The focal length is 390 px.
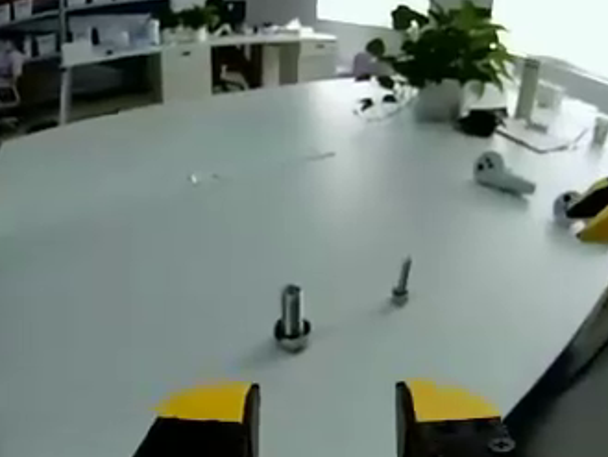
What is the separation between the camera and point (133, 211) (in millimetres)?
582

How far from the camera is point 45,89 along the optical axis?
12.939 feet

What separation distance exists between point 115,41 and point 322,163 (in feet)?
9.570

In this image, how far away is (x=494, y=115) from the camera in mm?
944

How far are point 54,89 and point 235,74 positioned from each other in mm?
2423

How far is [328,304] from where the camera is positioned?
42.8cm

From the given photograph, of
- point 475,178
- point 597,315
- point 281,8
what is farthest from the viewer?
point 281,8

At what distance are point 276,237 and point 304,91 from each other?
2.924ft

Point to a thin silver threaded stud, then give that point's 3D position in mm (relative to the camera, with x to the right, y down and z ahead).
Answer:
[401,284], at (108, 62, 424)

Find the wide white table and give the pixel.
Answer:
[167, 222]

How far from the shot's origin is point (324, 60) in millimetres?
3295

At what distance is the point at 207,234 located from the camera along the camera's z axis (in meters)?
0.539

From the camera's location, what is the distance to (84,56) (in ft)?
7.492

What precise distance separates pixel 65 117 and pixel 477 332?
3.263 meters

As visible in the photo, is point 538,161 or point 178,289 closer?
point 178,289

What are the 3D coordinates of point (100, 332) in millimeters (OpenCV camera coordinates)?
(-220, 113, 373)

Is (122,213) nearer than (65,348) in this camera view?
No

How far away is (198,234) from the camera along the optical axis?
53.9cm

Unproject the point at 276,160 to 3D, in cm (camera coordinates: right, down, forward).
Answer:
(-5.5, -13.5, 76.6)

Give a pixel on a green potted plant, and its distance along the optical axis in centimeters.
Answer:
(448, 56), 93.1 centimeters
